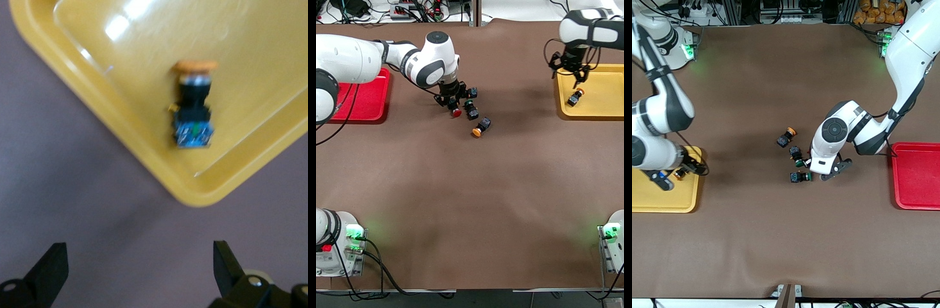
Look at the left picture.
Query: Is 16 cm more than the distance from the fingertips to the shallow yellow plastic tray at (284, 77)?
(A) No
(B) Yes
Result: A
